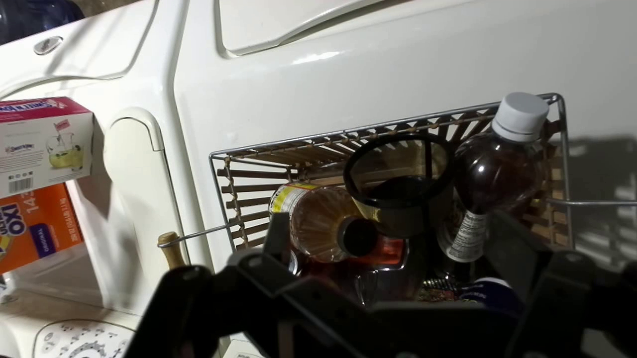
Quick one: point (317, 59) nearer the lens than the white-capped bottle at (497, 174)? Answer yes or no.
no
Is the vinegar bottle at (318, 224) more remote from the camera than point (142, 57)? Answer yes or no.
no
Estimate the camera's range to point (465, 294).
The depth is 0.317 m.
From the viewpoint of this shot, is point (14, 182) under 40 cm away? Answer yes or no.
no
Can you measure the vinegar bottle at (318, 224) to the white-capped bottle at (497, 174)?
About 0.146 m.
